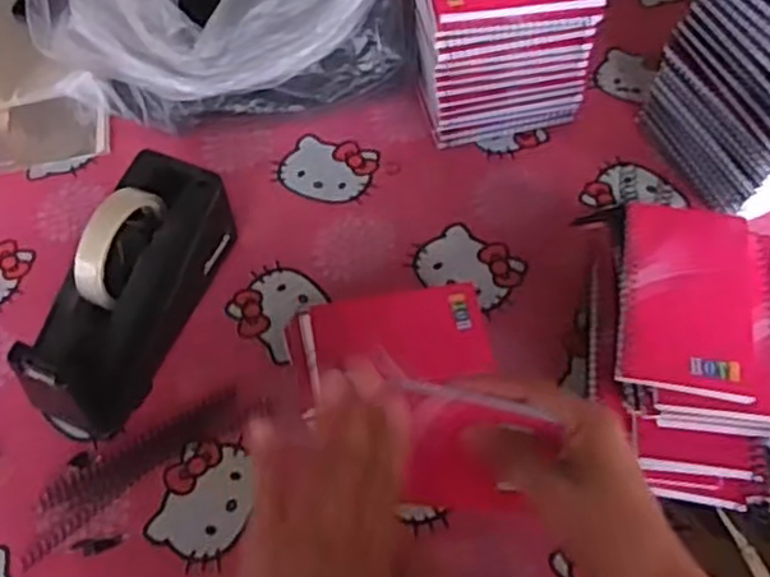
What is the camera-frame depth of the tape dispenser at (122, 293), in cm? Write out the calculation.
Edges: (204, 167), (50, 421)
Real size parallel to the image plane ≈ 22.5 cm
Apparent size = sqrt((204 - 50)^2 + (421 - 167)^2) = 297 px
Focal length ≈ 820 px
Distance from the camera = focal length * real size / apparent size = 820 * 22.5 / 297 = 62.1 cm
